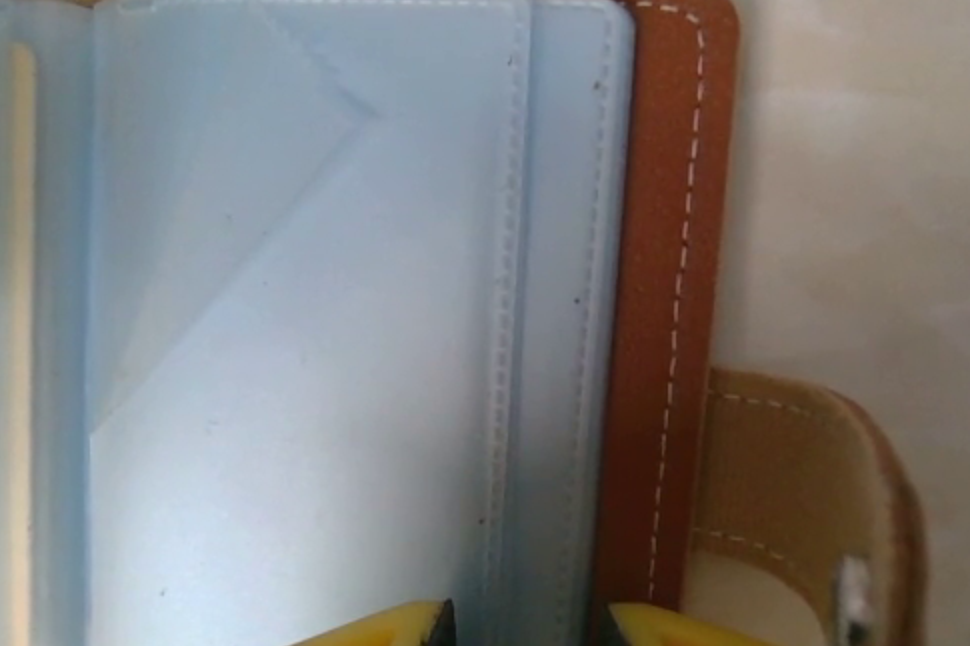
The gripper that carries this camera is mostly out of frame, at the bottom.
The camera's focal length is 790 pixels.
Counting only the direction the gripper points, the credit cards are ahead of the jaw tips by 2.3 cm.
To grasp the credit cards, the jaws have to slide left.
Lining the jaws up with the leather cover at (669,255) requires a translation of 1.5 cm right and 4.4 cm up.
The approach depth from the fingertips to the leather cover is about 1.1 cm.
